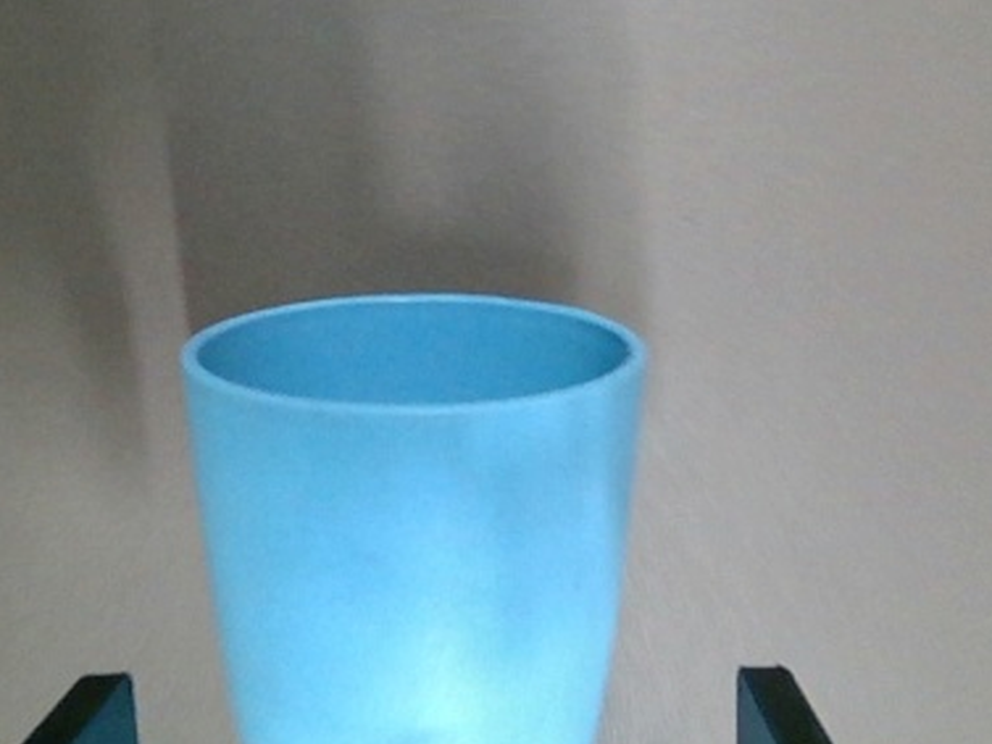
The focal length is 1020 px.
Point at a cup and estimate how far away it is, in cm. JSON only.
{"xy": [414, 458], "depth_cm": 13.7}
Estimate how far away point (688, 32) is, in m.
0.205
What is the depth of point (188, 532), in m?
0.208
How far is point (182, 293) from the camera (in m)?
0.202
